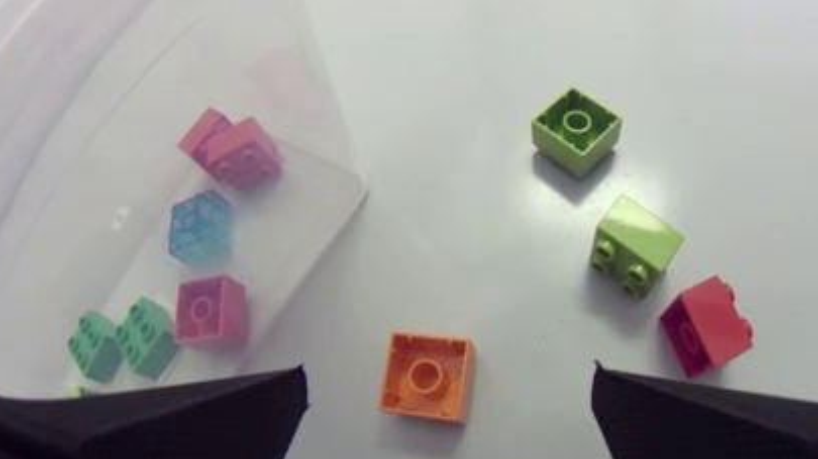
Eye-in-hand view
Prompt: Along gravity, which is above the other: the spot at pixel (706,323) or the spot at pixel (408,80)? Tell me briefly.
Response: It's the spot at pixel (706,323).

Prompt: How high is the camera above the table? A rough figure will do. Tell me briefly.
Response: It's 19cm up.

